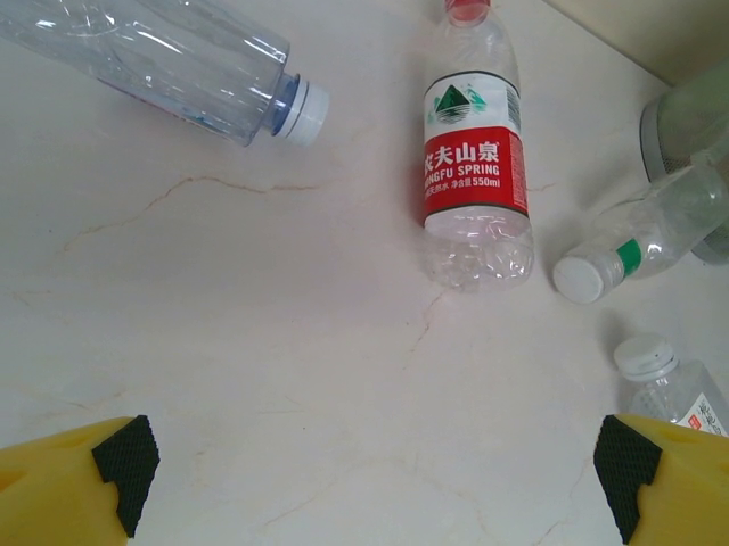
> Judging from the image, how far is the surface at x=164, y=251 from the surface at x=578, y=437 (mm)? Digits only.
298
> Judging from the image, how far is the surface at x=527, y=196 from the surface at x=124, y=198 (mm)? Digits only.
288
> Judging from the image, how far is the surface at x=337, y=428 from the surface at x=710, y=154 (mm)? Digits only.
445
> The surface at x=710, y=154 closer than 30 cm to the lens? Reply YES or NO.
NO
